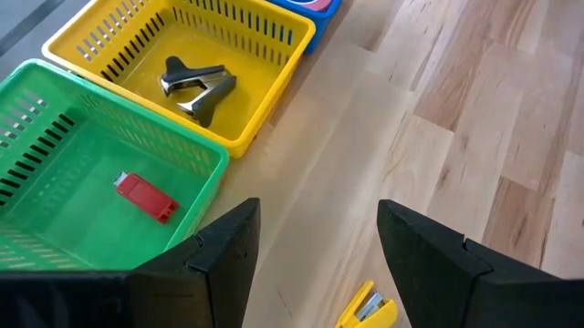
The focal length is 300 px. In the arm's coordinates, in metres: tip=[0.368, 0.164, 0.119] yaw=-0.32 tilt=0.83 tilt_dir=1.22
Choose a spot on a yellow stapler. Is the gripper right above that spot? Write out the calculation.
Yellow stapler: pixel (370, 312)
Where the gripper would land: (303, 265)
Offset right in the picture: about 0.043 m
Offset up in the picture: about -0.030 m
Picture right, in the arm's axes = (cos(yaw), sin(yaw)) = (cos(-0.32), sin(-0.32)) = (0.949, -0.315)
Picture up, in the arm's axes = (-sin(yaw), cos(yaw)) = (0.315, 0.949)
Move = offset right * picture right + offset up * picture up = 0.043 * (0.949, -0.315) + (-0.030) * (0.315, 0.949) = (0.031, -0.042) m
Goal = tip + move = (0.368, 0.164) + (0.031, -0.042) = (0.399, 0.122) m
Distance to move = sqrt(0.031^2 + (-0.042)^2) = 0.052 m
Lined up (within 0.02 m)? 0.052 >= 0.02, so no
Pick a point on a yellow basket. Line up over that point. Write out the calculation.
Yellow basket: pixel (114, 45)
Where the gripper would land: (303, 265)
Offset right in the picture: about -0.152 m
Offset up in the picture: about 0.160 m
Picture right, in the arm's axes = (cos(yaw), sin(yaw)) = (cos(-0.32), sin(-0.32)) = (0.949, -0.315)
Picture up, in the arm's axes = (-sin(yaw), cos(yaw)) = (0.315, 0.949)
Move = offset right * picture right + offset up * picture up = -0.152 * (0.949, -0.315) + 0.160 * (0.315, 0.949) = (-0.094, 0.200) m
Goal = tip + move = (0.368, 0.164) + (-0.094, 0.200) = (0.274, 0.364) m
Distance to move = sqrt((-0.094)^2 + 0.200^2) = 0.221 m
Already lined up (within 0.02 m)? 0.221 >= 0.02, so no
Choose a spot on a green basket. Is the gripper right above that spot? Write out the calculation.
Green basket: pixel (79, 136)
Where the gripper would land: (303, 265)
Offset right in the picture: about -0.176 m
Offset up in the picture: about 0.093 m
Picture right, in the arm's axes = (cos(yaw), sin(yaw)) = (cos(-0.32), sin(-0.32)) = (0.949, -0.315)
Picture up, in the arm's axes = (-sin(yaw), cos(yaw)) = (0.315, 0.949)
Move = offset right * picture right + offset up * picture up = -0.176 * (0.949, -0.315) + 0.093 * (0.315, 0.949) = (-0.138, 0.144) m
Goal = tip + move = (0.368, 0.164) + (-0.138, 0.144) = (0.230, 0.308) m
Distance to move = sqrt((-0.138)^2 + 0.144^2) = 0.199 m
Lined up (within 0.02 m)? 0.199 >= 0.02, so no
